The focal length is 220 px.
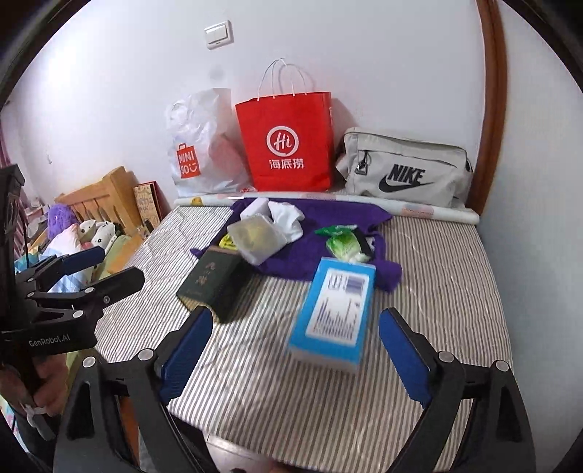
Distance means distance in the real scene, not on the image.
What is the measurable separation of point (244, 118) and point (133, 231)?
87.1cm

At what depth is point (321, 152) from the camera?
52.8cm

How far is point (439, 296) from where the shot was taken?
13.18 inches

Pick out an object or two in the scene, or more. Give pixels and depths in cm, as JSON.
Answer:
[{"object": "blue tissue pack", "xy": [335, 309], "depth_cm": 28.3}, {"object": "purple towel", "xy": [328, 218], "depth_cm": 51.4}]

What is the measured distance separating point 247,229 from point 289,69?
0.472 metres

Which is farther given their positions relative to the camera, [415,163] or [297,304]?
[415,163]

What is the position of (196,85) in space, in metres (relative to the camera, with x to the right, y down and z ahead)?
(-0.327, -0.532, 0.537)

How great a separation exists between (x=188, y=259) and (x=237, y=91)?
514 mm

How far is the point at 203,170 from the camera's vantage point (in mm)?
558

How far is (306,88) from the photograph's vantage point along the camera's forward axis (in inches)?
20.16

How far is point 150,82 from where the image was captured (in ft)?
1.721

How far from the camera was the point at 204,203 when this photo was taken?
0.620 metres

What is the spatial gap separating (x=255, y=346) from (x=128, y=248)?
91.0 cm

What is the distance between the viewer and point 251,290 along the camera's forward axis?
15.61 inches

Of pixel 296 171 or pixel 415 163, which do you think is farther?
pixel 296 171

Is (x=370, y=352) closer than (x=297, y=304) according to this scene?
Yes

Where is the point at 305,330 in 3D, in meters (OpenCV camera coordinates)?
(0.012, 0.105, 0.267)

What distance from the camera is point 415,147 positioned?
452mm
